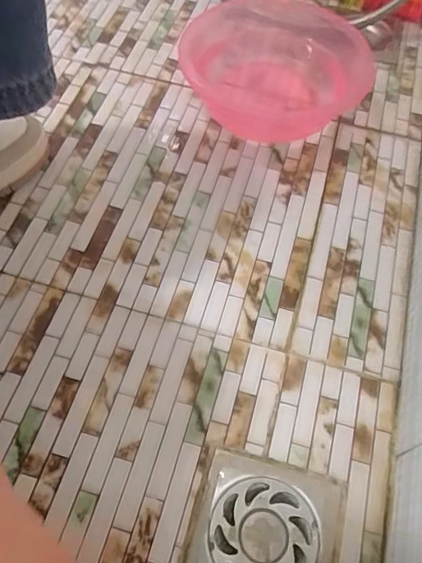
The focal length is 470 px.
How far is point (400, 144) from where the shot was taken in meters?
0.544

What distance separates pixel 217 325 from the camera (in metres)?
0.420

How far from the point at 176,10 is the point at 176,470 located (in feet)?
1.973

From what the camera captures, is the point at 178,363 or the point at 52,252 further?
the point at 52,252

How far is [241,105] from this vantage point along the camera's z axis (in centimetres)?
53.9

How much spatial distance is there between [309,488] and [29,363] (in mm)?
245

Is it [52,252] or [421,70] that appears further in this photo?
[421,70]

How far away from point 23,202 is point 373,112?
0.408 m

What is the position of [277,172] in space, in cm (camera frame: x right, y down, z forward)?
(7.2, -11.7, 51.6)

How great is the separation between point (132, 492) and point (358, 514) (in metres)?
0.168

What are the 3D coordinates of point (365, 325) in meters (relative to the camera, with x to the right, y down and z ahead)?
(0.138, 0.039, 0.425)

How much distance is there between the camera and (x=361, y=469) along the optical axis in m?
0.363

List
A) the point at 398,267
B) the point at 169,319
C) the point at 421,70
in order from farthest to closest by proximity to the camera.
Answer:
the point at 421,70, the point at 398,267, the point at 169,319

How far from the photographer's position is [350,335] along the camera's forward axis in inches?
16.53

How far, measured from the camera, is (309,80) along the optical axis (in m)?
0.555

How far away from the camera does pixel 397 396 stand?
393 millimetres

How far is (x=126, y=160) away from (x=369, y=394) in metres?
0.337

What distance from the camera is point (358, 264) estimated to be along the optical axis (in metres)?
0.458

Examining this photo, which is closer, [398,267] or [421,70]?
[398,267]

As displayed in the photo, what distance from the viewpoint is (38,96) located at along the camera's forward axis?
1.172ft

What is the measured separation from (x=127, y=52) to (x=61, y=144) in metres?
0.176

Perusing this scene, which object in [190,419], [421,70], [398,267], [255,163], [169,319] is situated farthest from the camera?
[421,70]

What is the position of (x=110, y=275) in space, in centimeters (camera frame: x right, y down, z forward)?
(-9.3, -0.5, 43.7)
